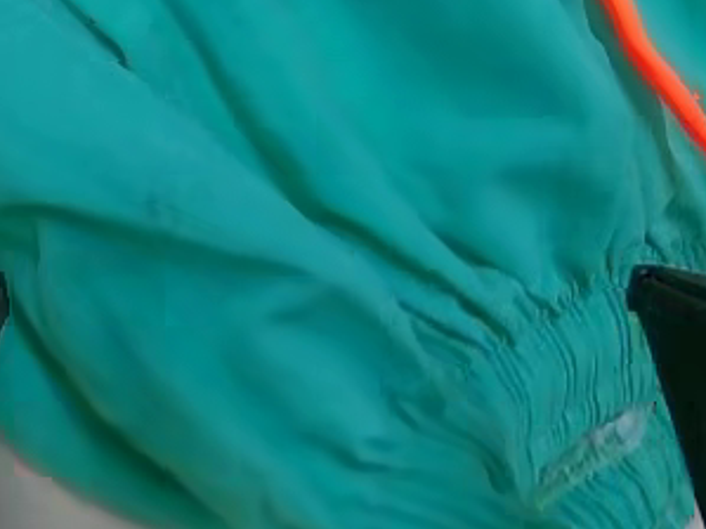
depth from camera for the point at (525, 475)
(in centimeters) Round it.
15 cm, roughly.
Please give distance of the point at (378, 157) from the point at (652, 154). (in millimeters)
Looks like 61 mm.
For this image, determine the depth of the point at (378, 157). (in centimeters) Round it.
About 15 cm from the camera.
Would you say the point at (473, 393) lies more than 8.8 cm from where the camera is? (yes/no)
yes
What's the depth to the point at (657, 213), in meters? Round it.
0.18 m from the camera.
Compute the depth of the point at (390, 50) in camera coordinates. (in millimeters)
I'd estimate 158 mm.
